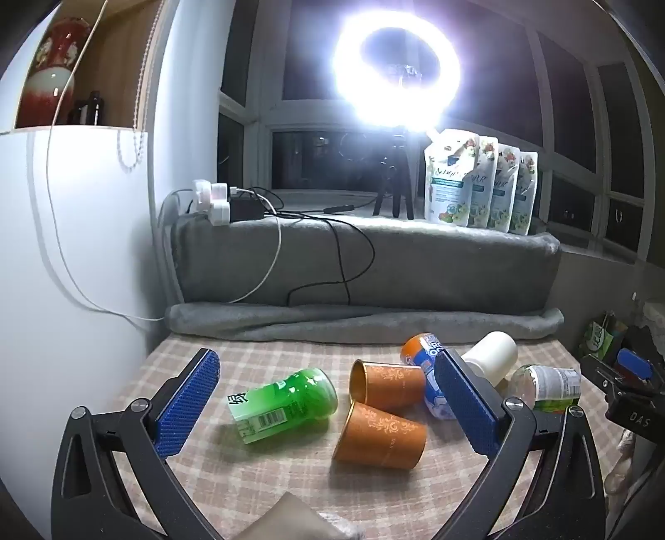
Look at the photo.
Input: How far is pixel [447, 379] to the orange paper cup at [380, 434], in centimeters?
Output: ~15.6 centimeters.
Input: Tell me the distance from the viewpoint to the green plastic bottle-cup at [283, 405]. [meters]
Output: ~0.241 meters.
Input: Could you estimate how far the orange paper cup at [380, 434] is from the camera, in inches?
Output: ~8.0 inches.
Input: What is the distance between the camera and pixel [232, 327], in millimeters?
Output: ~420 millimeters.
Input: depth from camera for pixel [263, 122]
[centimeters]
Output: ~98.1 centimeters.
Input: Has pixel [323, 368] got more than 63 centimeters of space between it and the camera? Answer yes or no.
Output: No.
